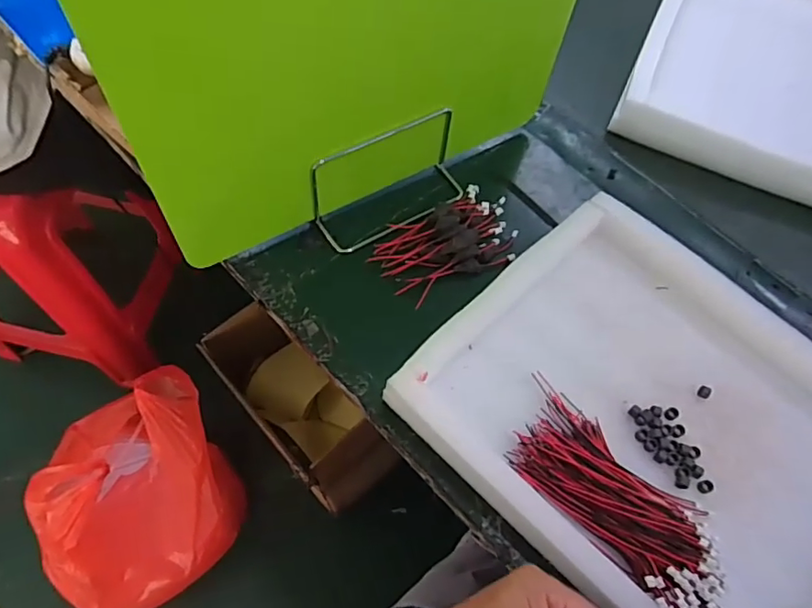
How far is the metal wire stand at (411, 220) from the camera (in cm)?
53.2
